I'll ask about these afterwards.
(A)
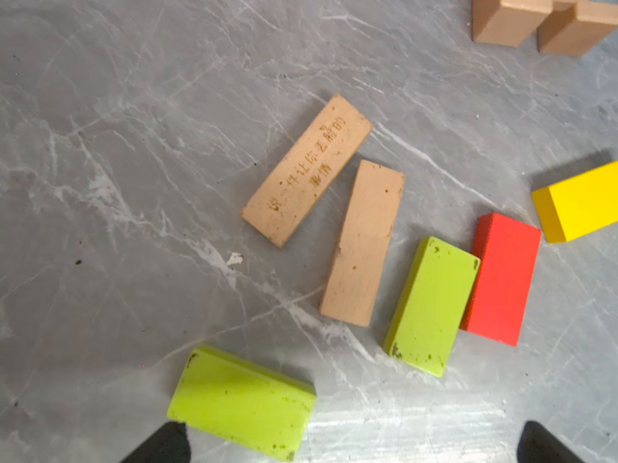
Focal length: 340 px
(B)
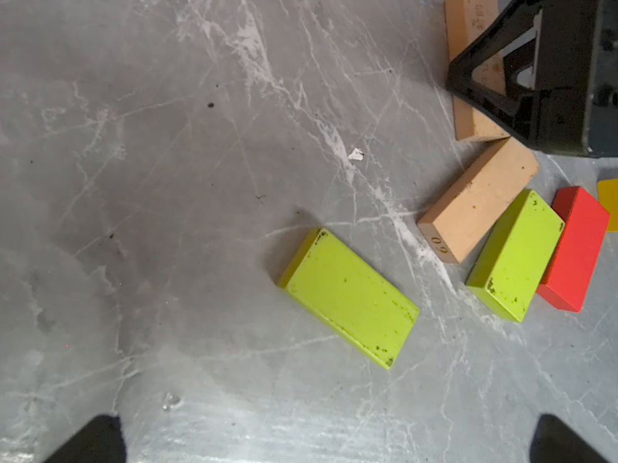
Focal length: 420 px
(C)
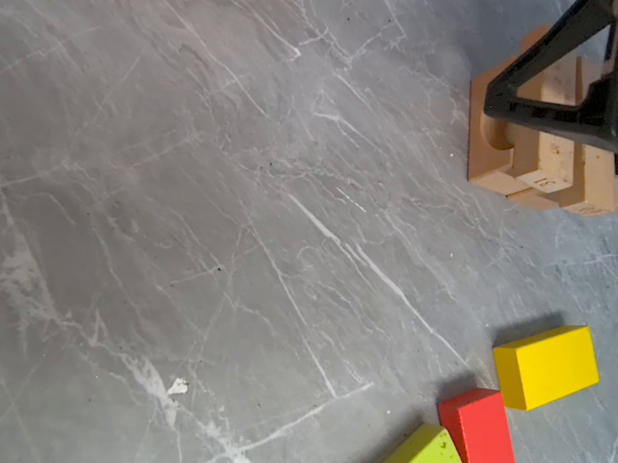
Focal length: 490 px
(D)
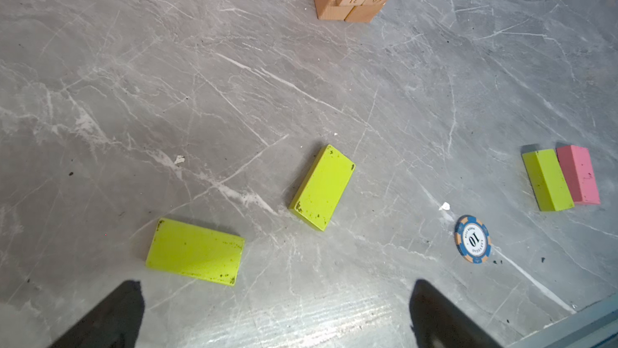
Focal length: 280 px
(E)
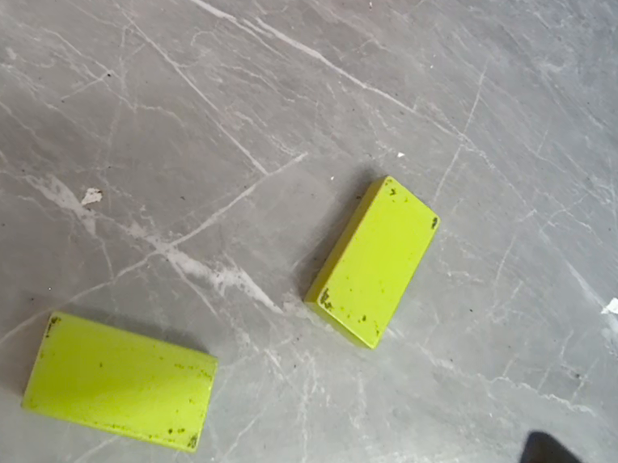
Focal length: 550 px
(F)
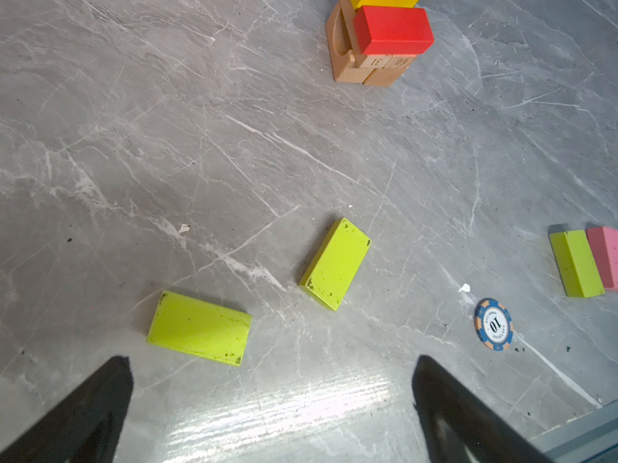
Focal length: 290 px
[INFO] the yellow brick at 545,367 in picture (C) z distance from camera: 25.4cm
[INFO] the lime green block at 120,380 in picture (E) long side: 6.0cm
